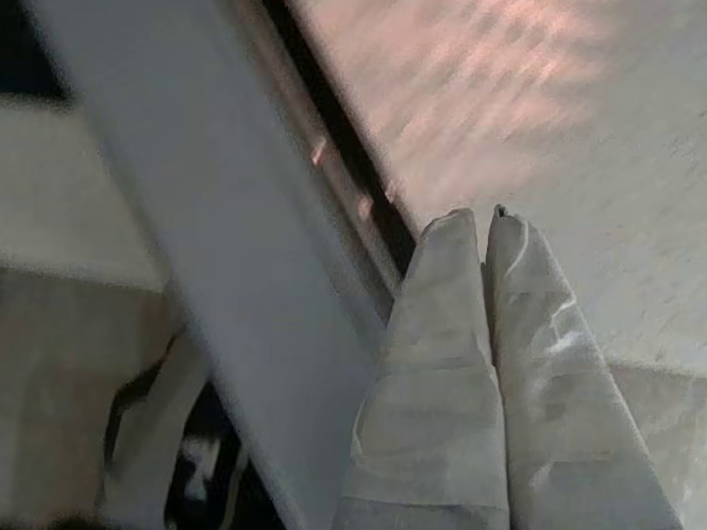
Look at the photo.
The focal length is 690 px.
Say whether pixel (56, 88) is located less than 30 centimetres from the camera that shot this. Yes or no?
No
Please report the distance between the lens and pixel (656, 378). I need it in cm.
37.7
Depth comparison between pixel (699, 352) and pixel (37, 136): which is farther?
pixel (37, 136)
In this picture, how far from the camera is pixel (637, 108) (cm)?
37.5
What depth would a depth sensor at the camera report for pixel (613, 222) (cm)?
37.5
